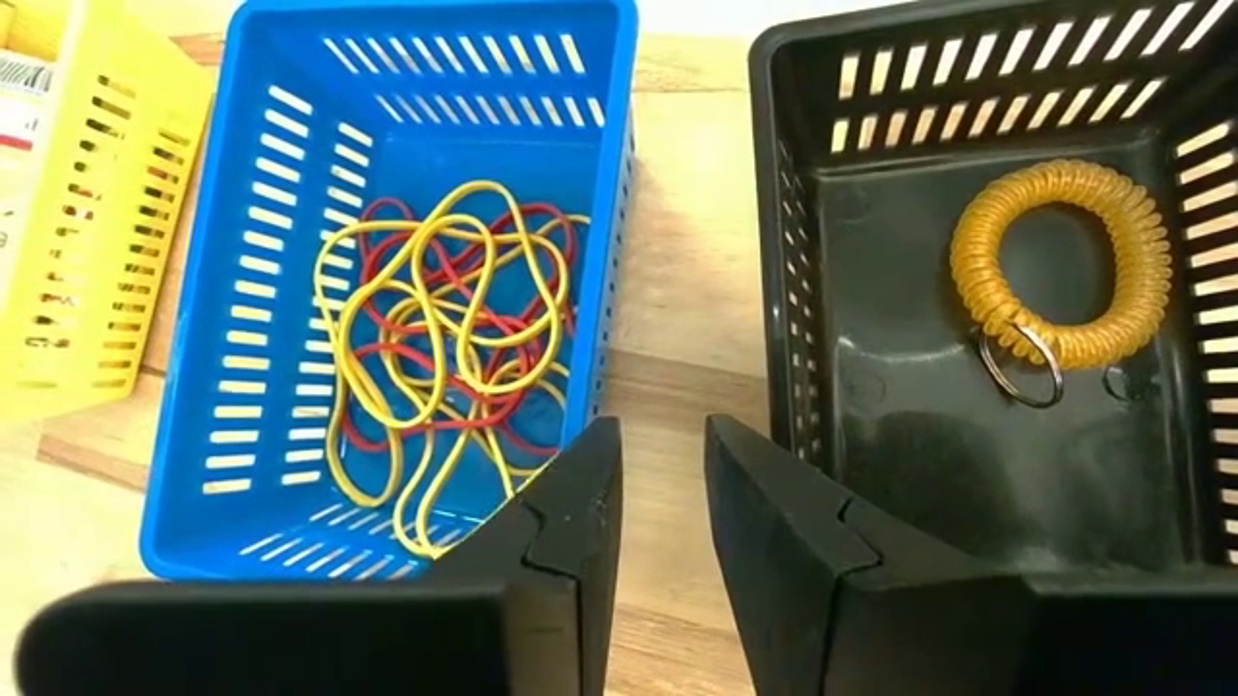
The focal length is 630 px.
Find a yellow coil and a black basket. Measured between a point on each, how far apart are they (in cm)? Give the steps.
Yellow coil: pixel (1086, 184), depth ~ 15.4 cm
Black basket: pixel (1072, 486), depth ~ 15.6 cm
Offset in the image plane ~ 7.5 cm
Depth offset = 15.6 - 15.4 = 0.2 cm
Straight-line distance = sqrt(offset in the image plane**2 + depth offset**2) = sqrt(7.5**2 + 0.2**2) = 7.5 cm
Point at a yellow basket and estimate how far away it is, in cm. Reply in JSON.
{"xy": [84, 258], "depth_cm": 20.4}
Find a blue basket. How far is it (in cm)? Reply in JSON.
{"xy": [397, 97], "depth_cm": 19.5}
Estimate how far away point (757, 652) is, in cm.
8.5
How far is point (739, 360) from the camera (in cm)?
18.2
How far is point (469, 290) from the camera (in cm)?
19.2
